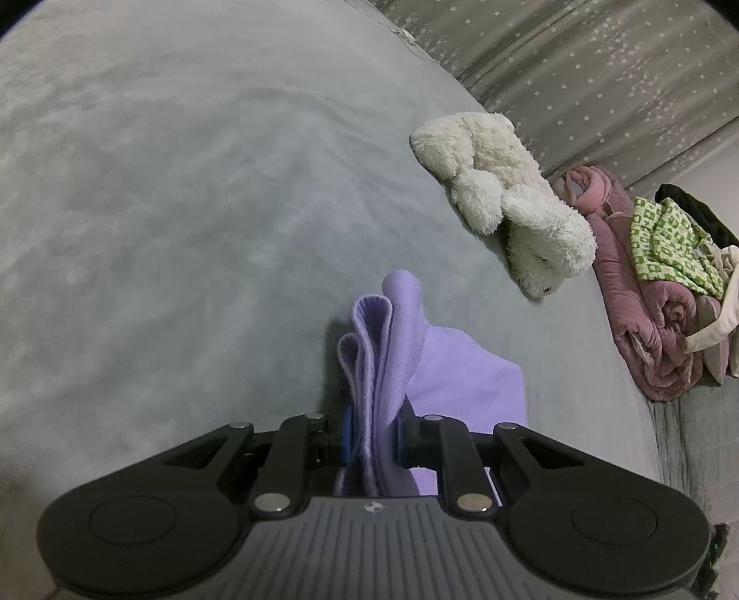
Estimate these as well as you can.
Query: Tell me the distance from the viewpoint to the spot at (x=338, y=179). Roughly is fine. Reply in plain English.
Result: From the viewpoint of this photo, the spot at (x=338, y=179) is 23 centimeters away.
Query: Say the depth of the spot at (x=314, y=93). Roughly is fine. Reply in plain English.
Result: The spot at (x=314, y=93) sits 27 centimeters from the camera.
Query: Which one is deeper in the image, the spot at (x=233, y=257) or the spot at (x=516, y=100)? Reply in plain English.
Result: Between the spot at (x=516, y=100) and the spot at (x=233, y=257), the more distant from the lens is the spot at (x=516, y=100).
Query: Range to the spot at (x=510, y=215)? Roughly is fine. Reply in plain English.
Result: Seen from the camera, the spot at (x=510, y=215) lies at a depth of 35 centimeters.
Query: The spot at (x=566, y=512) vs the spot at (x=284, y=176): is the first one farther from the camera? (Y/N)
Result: N
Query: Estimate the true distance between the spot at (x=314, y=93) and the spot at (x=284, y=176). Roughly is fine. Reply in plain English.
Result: The distance separating the spot at (x=314, y=93) and the spot at (x=284, y=176) is roughly 15 centimeters.
